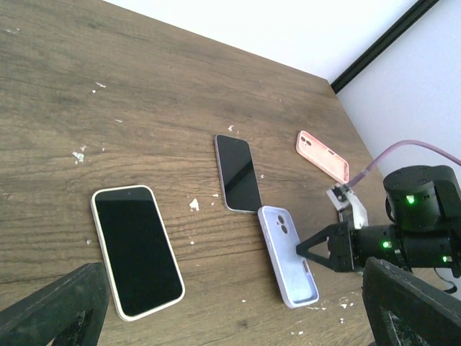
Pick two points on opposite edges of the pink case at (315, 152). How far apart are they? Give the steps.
Real size ≈ 15.7 cm
Edge pixels: (297, 139), (349, 176)
Size in pixels = √((349 - 297)² + (176 - 139)²) = 64 px
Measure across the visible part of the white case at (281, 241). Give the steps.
Real size ≈ 15.4 cm
Edge pixels: (270, 206), (303, 305)
Size in pixels = √((303 - 270)² + (305 - 206)²) = 104 px
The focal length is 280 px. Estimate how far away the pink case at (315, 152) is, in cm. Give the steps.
Distance = focal length × real size / size in pixels = 280 × 15.7 / 64 = 68.7 cm
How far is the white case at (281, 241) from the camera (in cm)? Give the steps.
Distance = focal length × real size / size in pixels = 280 × 15.4 / 104 = 41.5 cm
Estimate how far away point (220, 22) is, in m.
0.661
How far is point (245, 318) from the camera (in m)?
0.359
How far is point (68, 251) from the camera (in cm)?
29.4
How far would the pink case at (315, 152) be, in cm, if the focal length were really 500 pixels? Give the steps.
Distance = focal length × real size / size in pixels = 500 × 15.7 / 64 = 122.7 cm
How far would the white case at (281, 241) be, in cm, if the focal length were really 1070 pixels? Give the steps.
Distance = focal length × real size / size in pixels = 1070 × 15.4 / 104 = 158.4 cm
